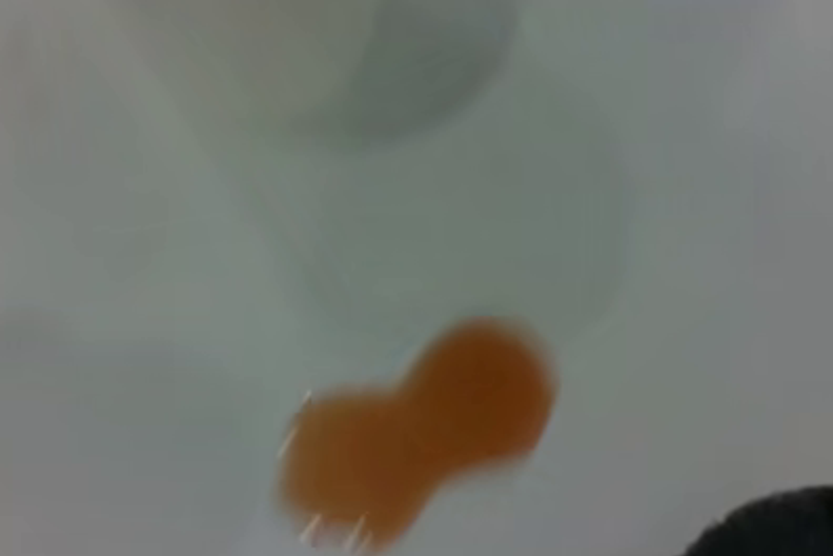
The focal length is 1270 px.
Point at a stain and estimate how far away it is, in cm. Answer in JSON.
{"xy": [415, 428], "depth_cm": 25.8}
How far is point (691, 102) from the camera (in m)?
0.291
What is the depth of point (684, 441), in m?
0.258
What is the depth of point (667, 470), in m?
0.256
